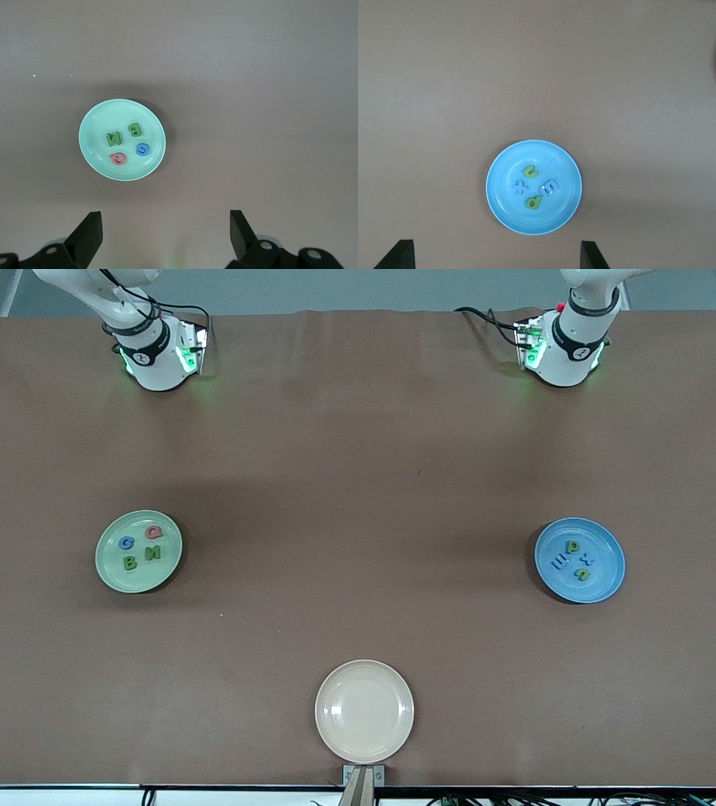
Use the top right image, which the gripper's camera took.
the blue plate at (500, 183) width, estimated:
20 cm
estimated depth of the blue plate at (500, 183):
60 cm
